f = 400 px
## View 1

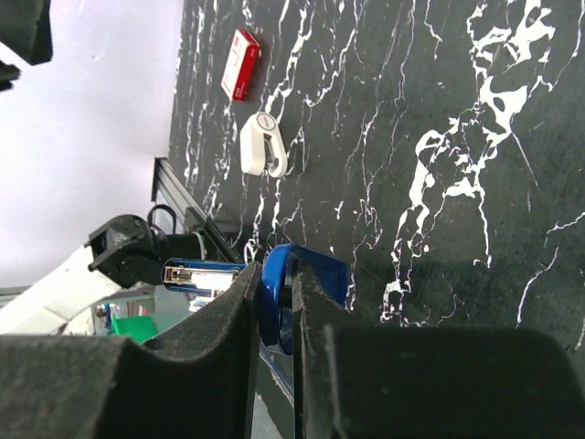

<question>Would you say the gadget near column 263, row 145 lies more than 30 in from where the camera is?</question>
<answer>No</answer>
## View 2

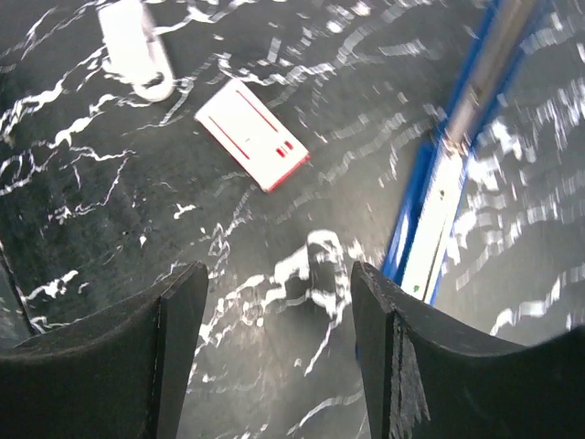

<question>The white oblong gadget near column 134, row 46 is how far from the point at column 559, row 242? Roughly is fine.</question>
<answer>~11 in</answer>
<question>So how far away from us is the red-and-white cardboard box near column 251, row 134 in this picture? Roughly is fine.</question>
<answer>~10 in</answer>
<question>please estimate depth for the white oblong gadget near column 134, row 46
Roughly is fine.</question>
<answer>~10 in</answer>
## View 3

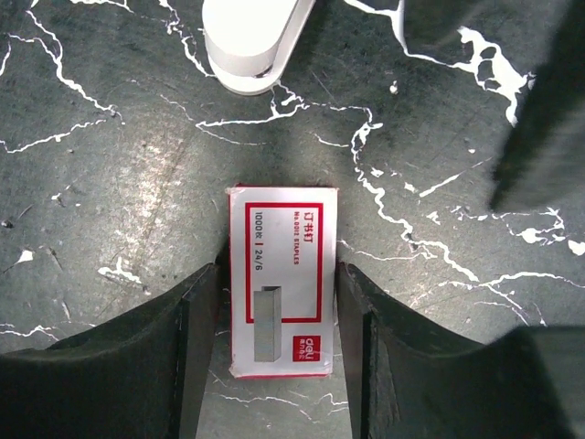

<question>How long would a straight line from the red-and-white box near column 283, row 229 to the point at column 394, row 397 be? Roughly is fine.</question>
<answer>~3 in</answer>
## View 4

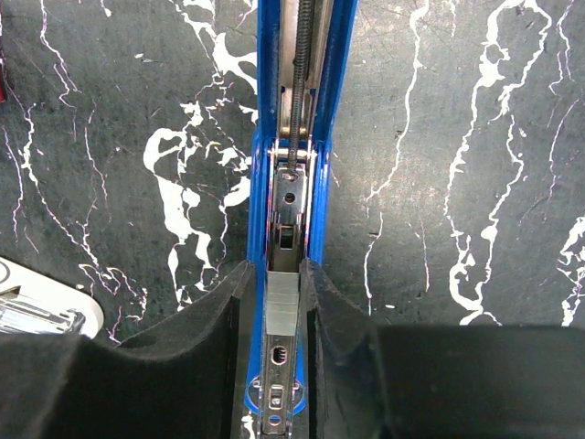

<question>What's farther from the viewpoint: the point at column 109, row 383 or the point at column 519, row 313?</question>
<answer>The point at column 519, row 313</answer>
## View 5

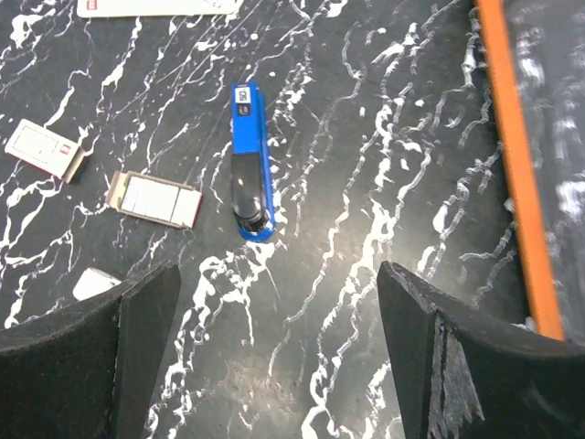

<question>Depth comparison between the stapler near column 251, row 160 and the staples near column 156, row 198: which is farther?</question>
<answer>The staples</answer>
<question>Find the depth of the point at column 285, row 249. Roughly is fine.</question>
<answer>~15 in</answer>
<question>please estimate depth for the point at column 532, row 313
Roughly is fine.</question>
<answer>~14 in</answer>
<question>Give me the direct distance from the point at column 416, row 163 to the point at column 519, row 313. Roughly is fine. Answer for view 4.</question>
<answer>~4 in</answer>
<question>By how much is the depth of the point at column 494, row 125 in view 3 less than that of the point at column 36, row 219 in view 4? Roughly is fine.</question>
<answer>1 in</answer>
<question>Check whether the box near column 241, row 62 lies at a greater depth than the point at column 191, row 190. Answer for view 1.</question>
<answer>No</answer>
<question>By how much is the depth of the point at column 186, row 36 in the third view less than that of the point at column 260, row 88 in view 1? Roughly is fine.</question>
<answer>12 in</answer>
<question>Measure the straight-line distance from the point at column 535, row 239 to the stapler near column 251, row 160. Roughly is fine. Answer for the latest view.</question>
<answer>~10 in</answer>
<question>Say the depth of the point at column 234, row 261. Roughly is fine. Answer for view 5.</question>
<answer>~15 in</answer>
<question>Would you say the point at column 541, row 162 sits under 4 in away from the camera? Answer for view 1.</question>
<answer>No</answer>
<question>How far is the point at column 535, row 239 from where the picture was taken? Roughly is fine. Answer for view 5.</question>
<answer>~14 in</answer>
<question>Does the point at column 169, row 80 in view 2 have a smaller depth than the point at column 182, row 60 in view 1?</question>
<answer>Yes</answer>
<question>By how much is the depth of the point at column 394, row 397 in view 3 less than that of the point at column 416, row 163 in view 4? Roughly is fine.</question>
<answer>4 in</answer>
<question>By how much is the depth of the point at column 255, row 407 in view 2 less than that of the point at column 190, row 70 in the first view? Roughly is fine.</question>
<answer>15 in</answer>
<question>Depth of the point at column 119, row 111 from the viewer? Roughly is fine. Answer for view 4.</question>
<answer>~6 in</answer>
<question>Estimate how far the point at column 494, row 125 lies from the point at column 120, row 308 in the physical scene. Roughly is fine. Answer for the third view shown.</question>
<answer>~6 in</answer>
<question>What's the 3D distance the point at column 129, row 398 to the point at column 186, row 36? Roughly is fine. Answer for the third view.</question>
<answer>~5 in</answer>
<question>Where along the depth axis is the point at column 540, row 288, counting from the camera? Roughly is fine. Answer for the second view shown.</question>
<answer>~10 in</answer>
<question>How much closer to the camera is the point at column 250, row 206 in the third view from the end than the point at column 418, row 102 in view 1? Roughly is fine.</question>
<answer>5 in</answer>
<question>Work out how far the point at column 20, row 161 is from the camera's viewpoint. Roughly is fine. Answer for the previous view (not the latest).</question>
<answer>~7 in</answer>
